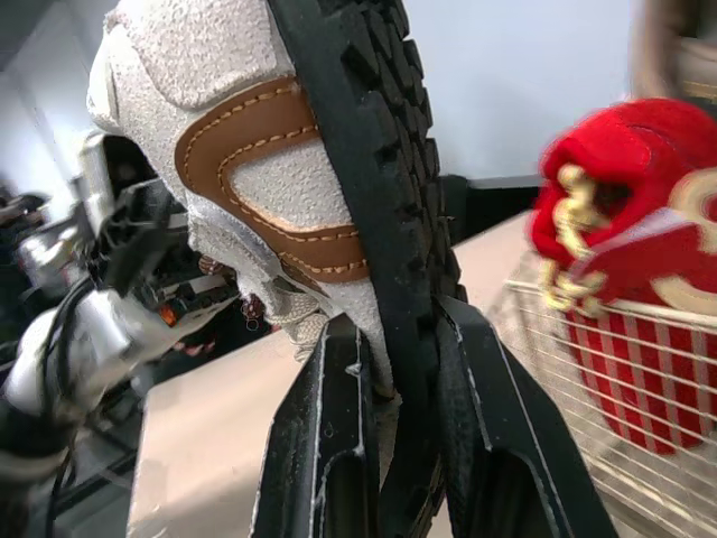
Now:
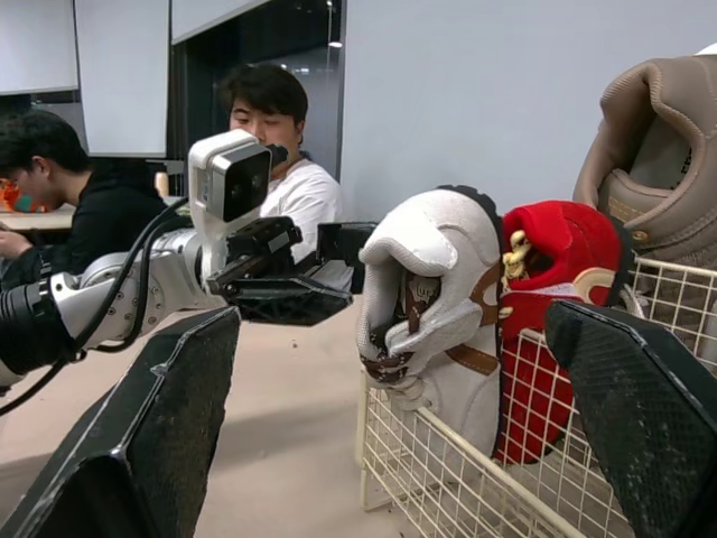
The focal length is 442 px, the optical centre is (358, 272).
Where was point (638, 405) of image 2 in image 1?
on the gripper
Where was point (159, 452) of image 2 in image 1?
on the gripper
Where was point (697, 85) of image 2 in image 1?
out of view
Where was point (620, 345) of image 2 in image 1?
on the gripper
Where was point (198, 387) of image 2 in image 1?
on the gripper
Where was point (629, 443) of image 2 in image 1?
on the gripper
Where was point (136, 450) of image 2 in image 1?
on the gripper
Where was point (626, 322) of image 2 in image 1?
on the gripper
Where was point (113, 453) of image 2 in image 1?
on the gripper
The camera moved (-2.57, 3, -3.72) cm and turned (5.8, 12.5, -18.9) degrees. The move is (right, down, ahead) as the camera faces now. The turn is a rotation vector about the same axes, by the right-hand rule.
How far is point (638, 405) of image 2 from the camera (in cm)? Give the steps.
Same point in image 1: it moves with the camera, so can't triangulate
Depth ≈ 7.0 cm
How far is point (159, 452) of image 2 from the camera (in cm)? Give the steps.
Same point in image 1: it moves with the camera, so can't triangulate
Depth ≈ 6.4 cm
